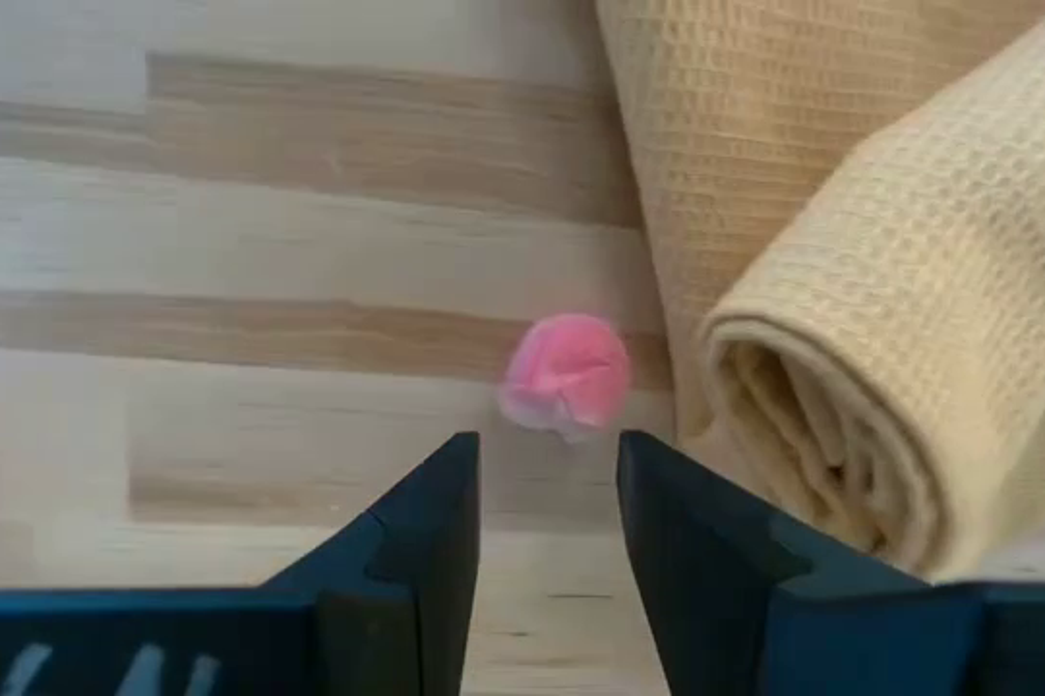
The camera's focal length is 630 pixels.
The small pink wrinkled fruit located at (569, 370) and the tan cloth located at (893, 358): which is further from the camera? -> the small pink wrinkled fruit
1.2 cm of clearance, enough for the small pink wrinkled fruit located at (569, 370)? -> no
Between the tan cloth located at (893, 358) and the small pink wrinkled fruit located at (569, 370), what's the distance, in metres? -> 0.065 m
